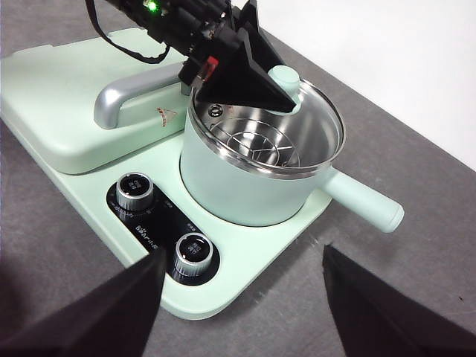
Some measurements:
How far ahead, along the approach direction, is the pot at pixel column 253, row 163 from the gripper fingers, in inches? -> 6.3 in more.
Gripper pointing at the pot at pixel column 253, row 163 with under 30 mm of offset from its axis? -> Yes
